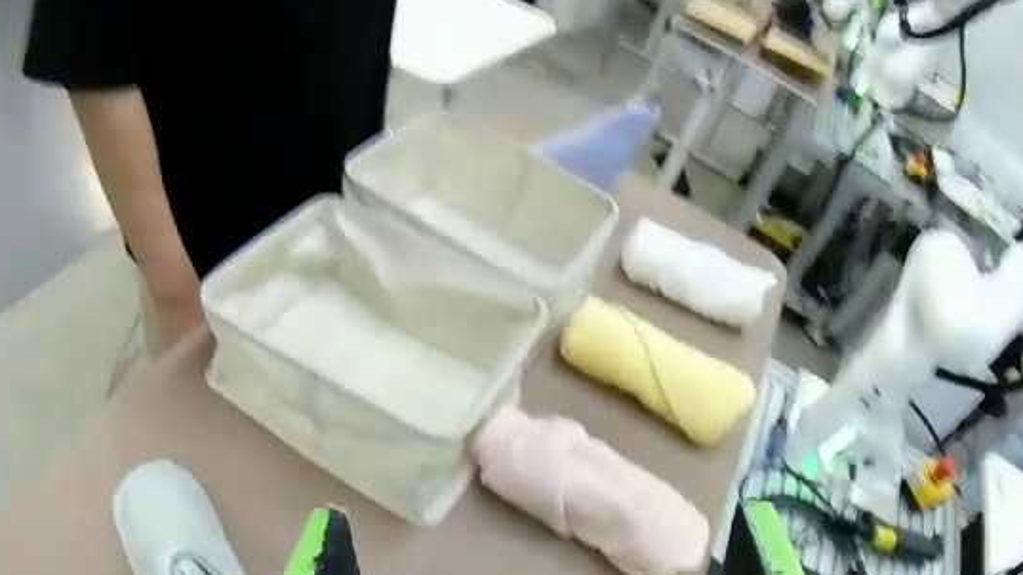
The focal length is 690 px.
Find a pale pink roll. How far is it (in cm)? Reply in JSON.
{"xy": [555, 471], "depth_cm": 62.0}
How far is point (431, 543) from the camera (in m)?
0.615
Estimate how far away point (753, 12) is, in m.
2.163
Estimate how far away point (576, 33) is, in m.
4.041
